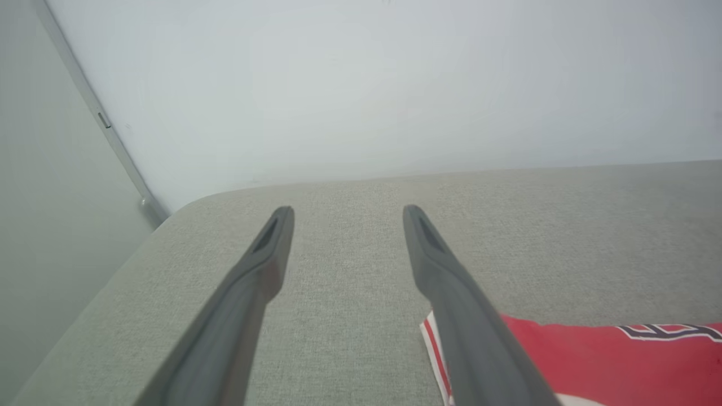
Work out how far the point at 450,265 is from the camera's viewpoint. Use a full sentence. The range from the camera to the point at 450,265 is 75 millimetres.
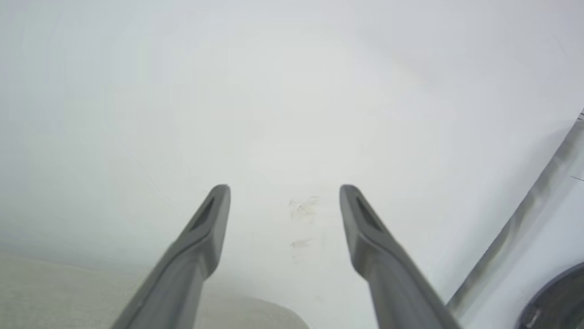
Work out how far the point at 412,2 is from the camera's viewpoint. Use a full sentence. The range from the camera to the point at 412,2 is 492 millimetres.
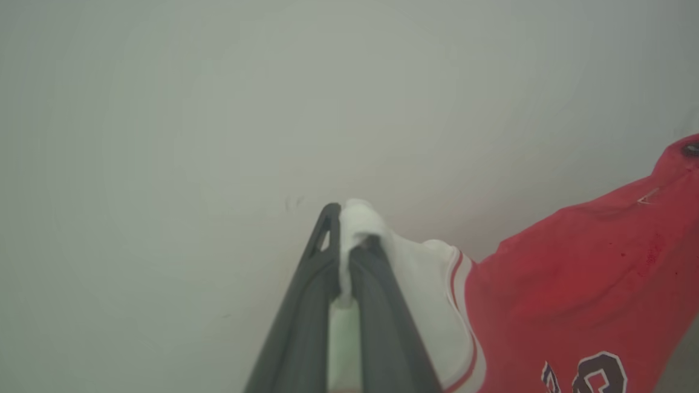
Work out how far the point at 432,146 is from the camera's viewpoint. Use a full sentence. The range from the camera to the point at 432,146 is 329 millimetres.
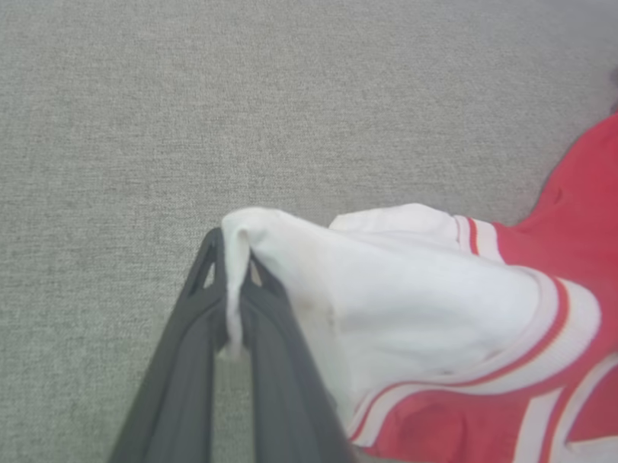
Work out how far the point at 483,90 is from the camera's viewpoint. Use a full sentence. The range from the camera to the point at 483,90 is 262 millimetres.
